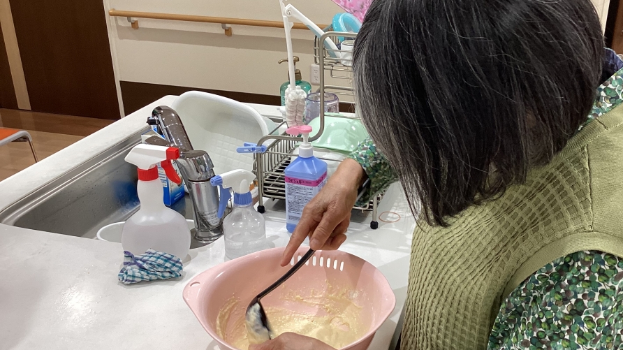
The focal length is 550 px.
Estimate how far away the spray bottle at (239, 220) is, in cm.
112.2
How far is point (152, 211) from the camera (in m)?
1.09
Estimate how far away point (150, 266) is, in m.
1.04
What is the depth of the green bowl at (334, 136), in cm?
127.2
